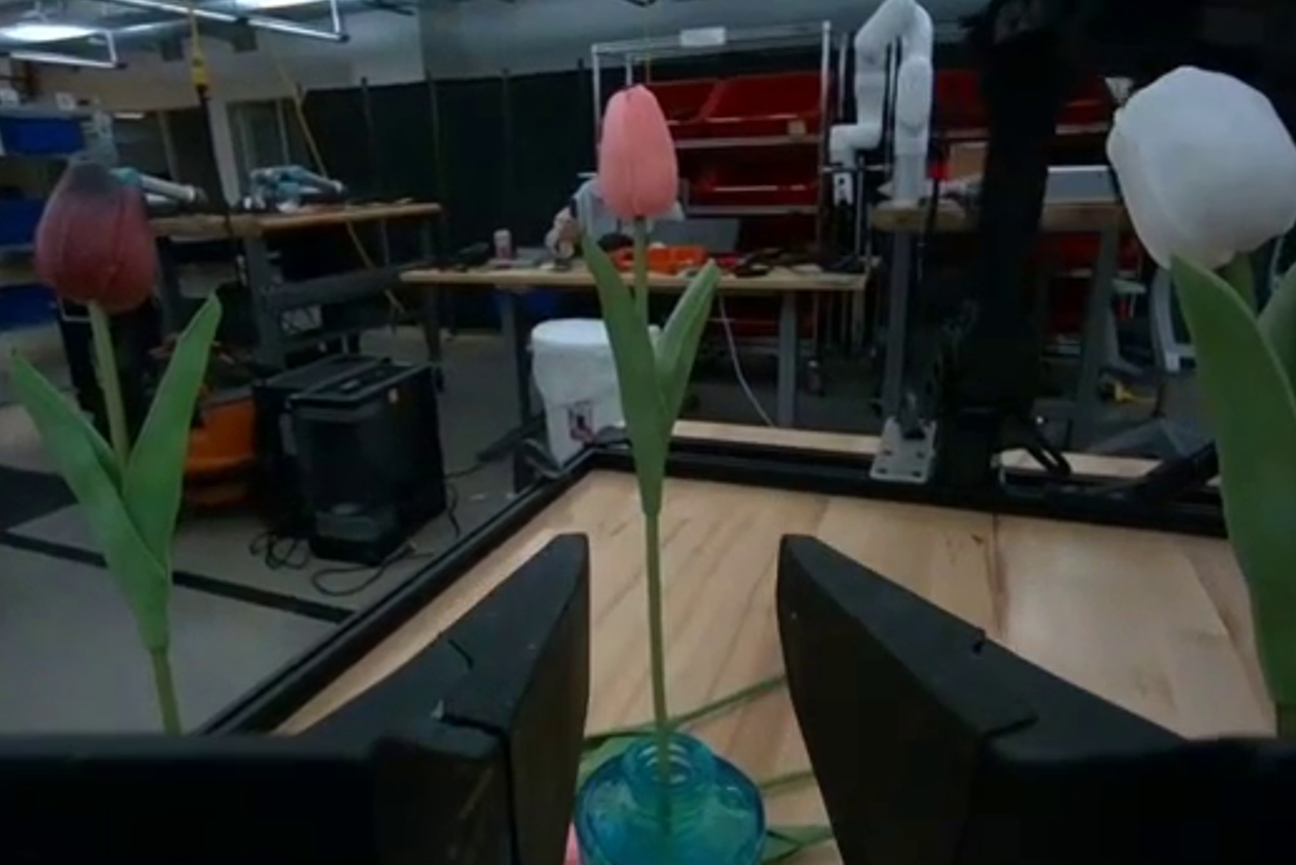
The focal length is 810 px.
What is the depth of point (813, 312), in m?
3.085
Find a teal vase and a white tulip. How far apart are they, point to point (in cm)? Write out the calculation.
Teal vase: pixel (693, 841), depth ~ 29.1 cm
White tulip: pixel (1204, 156), depth ~ 17.2 cm
Gap in the image plane ~ 22.8 cm
Depth gap = 29.1 - 17.2 = 11.9 cm
Distance = sqrt(gap in the image plane**2 + depth gap**2) = sqrt(22.8**2 + 11.9**2) = 25.7 cm
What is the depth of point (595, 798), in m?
0.312
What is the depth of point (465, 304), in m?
4.160
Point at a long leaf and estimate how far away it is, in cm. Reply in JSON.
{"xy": [1249, 402], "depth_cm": 17.3}
